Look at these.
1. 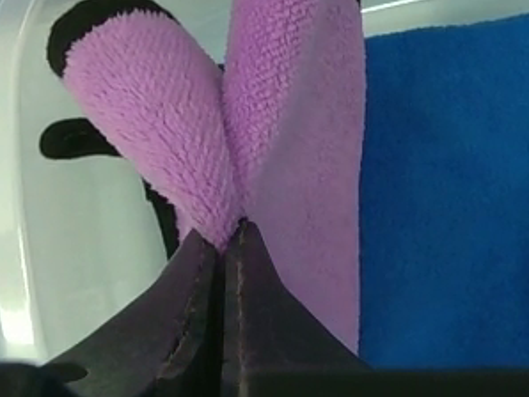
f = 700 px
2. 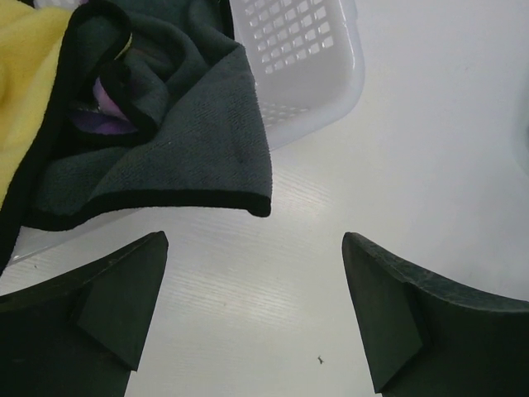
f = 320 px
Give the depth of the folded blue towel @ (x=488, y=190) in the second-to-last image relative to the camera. The camera is 24.9 cm from the folded blue towel @ (x=488, y=190) in the second-to-last image.
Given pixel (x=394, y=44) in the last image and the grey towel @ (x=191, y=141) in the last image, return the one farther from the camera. I think pixel (x=394, y=44) in the last image.
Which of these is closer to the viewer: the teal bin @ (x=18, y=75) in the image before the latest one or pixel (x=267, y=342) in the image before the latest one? Pixel (x=267, y=342) in the image before the latest one, I think.
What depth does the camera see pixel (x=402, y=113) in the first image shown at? Pixel (x=402, y=113) in the first image shown sits about 25.6 cm away.
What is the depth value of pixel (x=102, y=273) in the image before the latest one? About 26.3 cm from the camera.
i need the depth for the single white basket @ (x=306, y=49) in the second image About 25.6 cm from the camera.
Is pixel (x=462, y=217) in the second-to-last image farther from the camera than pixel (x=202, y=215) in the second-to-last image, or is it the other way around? Pixel (x=462, y=217) in the second-to-last image is farther.
